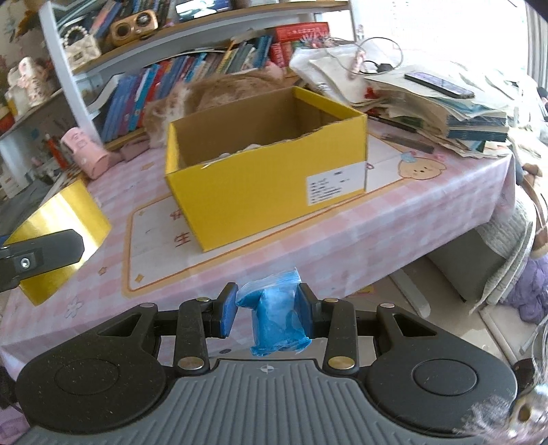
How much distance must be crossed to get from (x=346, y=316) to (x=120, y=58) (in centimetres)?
92.7

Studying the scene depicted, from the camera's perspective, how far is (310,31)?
28.11 inches

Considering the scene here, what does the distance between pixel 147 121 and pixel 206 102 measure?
209 millimetres

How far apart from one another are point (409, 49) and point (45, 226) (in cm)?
162.2

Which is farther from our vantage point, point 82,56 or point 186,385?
point 82,56

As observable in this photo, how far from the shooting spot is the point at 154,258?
332mm

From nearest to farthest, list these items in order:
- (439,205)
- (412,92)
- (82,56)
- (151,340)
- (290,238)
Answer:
1. (151,340)
2. (290,238)
3. (439,205)
4. (412,92)
5. (82,56)

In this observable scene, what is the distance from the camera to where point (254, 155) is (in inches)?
10.09

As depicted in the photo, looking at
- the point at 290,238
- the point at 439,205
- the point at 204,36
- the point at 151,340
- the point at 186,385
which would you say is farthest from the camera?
the point at 204,36

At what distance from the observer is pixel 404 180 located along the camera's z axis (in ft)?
1.158

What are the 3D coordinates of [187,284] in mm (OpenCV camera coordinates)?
(-92, 68, 289)

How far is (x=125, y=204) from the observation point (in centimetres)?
46.1

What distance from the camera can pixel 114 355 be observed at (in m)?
0.053

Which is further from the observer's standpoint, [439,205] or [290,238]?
[439,205]

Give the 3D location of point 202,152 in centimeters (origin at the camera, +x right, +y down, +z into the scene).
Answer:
(-11.4, -13.8, 44.6)

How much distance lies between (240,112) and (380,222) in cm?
29.8

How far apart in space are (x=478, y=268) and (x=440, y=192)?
0.652 metres

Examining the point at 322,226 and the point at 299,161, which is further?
the point at 322,226

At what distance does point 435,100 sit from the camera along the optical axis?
336 millimetres

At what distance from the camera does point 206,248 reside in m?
0.317

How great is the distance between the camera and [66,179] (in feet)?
1.862

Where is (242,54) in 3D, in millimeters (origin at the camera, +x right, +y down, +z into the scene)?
(-75, -569, 702)

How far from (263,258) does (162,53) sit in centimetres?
89.2
